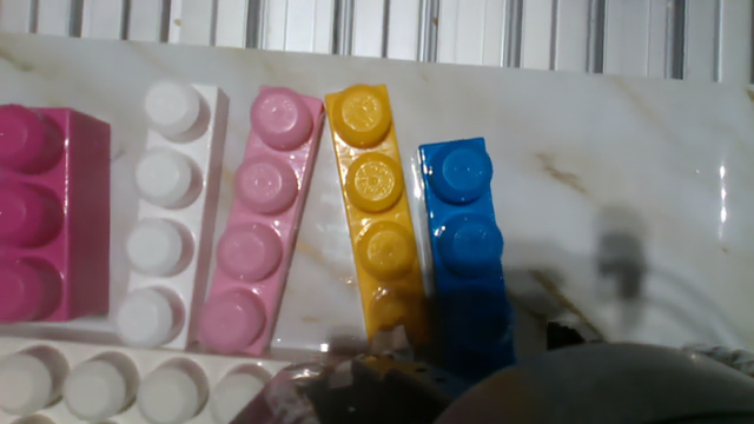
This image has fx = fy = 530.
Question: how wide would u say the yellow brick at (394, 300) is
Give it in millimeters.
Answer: 30 millimeters

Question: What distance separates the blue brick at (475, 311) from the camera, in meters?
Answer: 0.230 meters

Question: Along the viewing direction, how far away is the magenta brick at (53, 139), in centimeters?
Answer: 22.9 centimeters

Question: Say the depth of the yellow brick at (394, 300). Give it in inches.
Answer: 9.7 inches

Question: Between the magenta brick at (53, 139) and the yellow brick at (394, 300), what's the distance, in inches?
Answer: 6.4 inches

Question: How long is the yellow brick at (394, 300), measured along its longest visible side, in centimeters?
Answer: 11.0 centimeters

